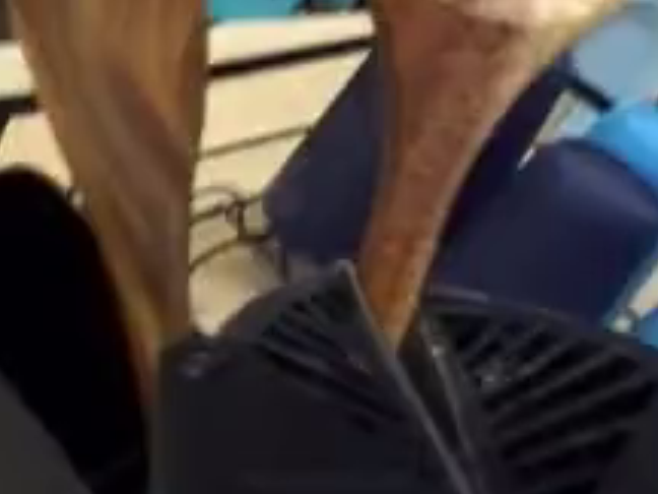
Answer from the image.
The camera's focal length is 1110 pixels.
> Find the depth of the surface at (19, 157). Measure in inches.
19.8 inches
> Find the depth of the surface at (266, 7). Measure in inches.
85.3 inches
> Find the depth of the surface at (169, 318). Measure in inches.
9.3 inches
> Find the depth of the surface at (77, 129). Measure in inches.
8.5 inches
